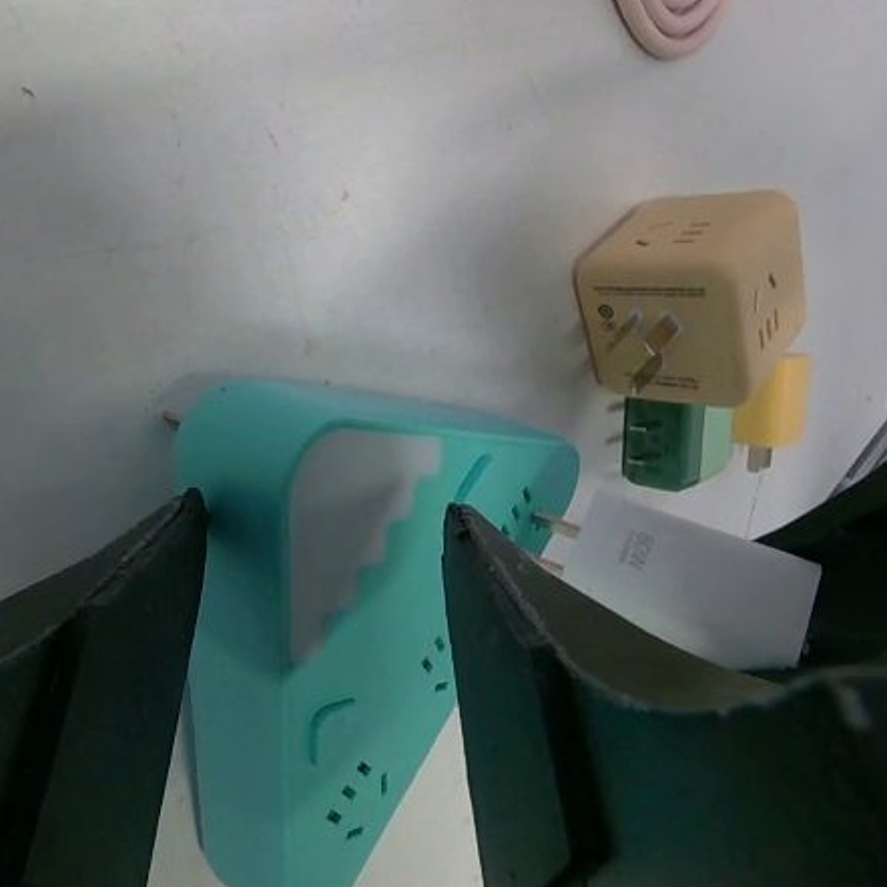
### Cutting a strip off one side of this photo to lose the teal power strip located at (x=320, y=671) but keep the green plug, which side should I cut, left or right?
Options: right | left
left

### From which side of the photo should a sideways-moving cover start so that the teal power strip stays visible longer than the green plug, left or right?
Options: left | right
right

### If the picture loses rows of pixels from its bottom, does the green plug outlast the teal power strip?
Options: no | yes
yes

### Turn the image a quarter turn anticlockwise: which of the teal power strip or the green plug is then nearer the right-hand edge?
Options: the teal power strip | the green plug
the teal power strip

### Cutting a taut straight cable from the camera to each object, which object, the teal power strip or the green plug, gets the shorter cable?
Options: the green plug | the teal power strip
the teal power strip

